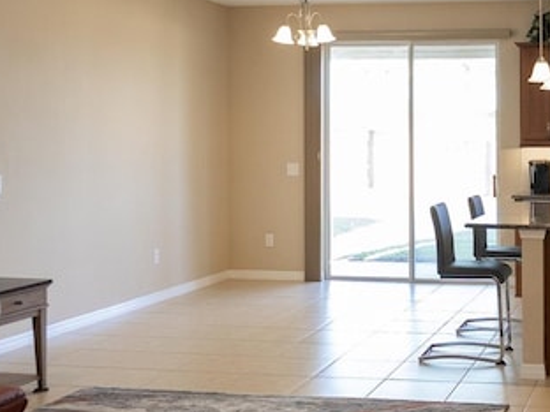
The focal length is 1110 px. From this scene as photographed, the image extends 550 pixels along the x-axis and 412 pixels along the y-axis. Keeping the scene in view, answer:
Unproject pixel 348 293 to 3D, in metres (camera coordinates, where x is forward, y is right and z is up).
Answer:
(9.84, 0.65, -0.77)

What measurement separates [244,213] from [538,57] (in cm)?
318

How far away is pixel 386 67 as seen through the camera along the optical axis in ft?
34.7

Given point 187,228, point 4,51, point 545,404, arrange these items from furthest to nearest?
point 187,228 > point 4,51 > point 545,404

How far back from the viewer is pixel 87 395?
564cm

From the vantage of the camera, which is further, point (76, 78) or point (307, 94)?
point (307, 94)

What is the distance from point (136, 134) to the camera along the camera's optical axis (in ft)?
29.2

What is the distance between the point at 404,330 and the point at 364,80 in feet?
11.8

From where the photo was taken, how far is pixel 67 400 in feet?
18.1

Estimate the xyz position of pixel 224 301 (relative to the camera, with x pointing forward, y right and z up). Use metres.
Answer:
(9.23, -0.42, -0.80)

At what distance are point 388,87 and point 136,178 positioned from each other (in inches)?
115

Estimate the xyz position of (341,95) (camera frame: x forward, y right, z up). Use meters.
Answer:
(10.73, 0.64, 1.06)

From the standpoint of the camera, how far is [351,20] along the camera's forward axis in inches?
415

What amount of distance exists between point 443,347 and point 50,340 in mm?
2569

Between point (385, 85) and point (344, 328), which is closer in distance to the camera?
point (344, 328)

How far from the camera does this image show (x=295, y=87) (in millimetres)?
10679

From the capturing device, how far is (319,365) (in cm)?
644

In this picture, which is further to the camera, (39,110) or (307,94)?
(307,94)

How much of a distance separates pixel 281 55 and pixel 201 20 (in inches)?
37.2

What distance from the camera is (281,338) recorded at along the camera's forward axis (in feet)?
24.3

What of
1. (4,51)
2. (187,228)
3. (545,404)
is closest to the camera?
(545,404)

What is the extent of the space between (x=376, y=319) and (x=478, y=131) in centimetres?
290

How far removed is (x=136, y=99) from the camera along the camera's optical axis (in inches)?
350
